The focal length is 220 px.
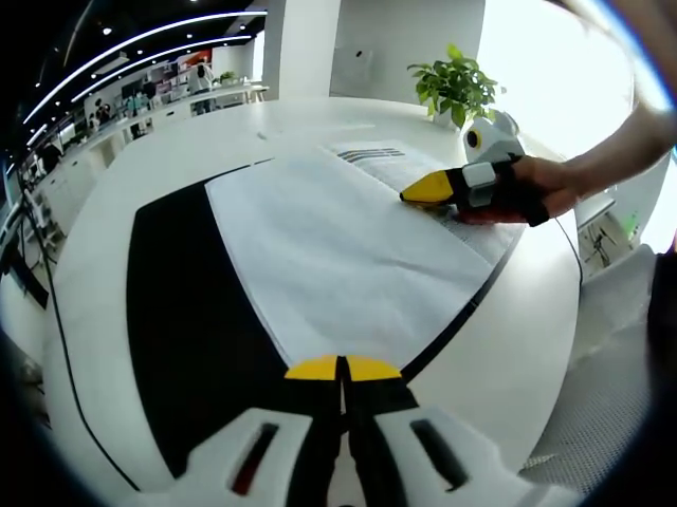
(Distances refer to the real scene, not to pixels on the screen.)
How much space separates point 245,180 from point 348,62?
3.440 metres

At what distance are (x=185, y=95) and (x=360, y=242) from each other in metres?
4.747

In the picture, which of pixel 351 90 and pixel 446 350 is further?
pixel 351 90

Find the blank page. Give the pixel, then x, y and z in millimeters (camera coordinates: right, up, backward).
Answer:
(339, 243), at (-2, 9, -183)

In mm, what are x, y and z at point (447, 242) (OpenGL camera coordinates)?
(101, 11, -194)

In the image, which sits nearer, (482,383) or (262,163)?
(482,383)

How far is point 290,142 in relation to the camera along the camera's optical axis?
362 mm

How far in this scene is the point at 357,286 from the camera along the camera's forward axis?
0.155 m

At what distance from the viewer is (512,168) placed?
0.566ft

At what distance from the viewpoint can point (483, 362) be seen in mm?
121

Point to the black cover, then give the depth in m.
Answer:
[179,285], 0.140 m

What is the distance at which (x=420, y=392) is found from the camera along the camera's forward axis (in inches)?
4.29

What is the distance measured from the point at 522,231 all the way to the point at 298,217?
307mm

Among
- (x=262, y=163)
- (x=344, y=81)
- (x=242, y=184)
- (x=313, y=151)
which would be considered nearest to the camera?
(x=242, y=184)

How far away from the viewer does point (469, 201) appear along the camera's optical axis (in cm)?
19.7

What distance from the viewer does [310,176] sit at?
257 mm

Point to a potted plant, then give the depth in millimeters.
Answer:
(455, 80), 545 millimeters

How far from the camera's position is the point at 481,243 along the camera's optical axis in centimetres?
19.8

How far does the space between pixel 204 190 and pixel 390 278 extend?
9.49 inches

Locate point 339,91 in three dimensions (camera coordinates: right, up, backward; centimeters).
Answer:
(-3.6, 252.6, -279.7)
